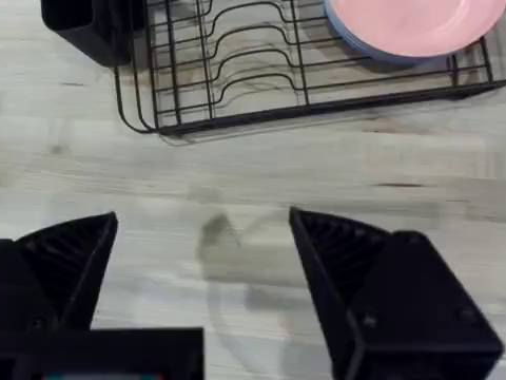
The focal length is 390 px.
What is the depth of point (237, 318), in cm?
43.8
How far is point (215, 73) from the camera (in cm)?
46.6
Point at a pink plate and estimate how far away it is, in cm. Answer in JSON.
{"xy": [411, 27], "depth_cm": 40.0}
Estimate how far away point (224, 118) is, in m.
0.428
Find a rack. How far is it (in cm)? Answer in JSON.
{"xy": [242, 62], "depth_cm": 46.4}
